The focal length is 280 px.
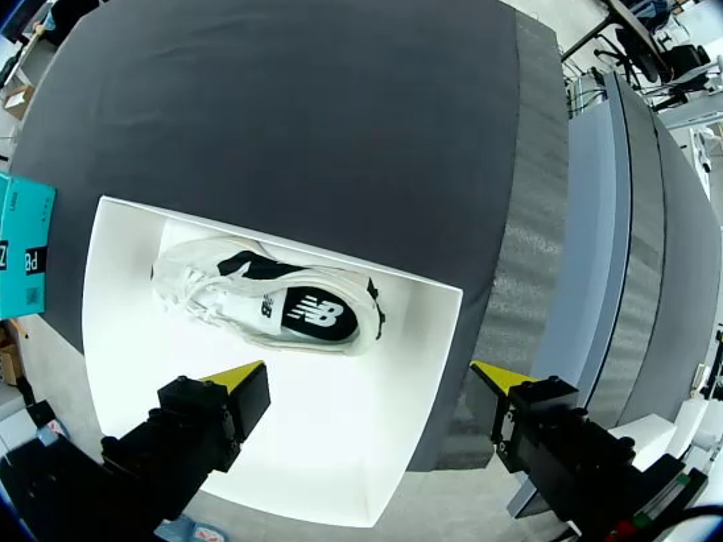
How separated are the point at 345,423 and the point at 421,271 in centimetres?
24.3

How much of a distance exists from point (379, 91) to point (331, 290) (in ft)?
0.957

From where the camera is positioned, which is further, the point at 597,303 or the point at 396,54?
the point at 597,303

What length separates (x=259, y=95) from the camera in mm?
330

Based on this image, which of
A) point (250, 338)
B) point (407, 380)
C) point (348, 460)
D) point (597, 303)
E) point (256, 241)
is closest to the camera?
point (250, 338)

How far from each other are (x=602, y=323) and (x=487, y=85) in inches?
21.87

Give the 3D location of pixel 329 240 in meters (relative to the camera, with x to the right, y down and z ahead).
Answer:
(-0.041, -0.038, 0.348)

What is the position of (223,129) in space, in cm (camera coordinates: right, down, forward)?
(-20.1, -20.1, 33.0)

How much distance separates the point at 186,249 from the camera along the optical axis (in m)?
0.287

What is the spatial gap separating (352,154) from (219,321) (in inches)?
10.24

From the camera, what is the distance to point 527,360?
384mm

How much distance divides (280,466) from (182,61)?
0.695 meters

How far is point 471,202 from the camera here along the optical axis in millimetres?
359

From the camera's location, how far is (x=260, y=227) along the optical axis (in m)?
0.341

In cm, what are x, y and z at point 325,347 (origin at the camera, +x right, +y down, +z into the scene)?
(-3.7, 7.7, 27.1)

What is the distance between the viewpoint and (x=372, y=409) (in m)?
0.360

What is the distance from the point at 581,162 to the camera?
0.564m

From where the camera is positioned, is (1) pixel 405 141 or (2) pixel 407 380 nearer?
(2) pixel 407 380

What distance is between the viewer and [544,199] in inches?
14.52

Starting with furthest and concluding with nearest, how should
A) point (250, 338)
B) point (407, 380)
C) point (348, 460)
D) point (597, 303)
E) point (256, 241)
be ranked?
point (597, 303) → point (348, 460) → point (256, 241) → point (407, 380) → point (250, 338)

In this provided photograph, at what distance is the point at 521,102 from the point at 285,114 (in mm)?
391

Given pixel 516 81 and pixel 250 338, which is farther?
pixel 516 81

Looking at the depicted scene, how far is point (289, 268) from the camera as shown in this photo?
0.276m
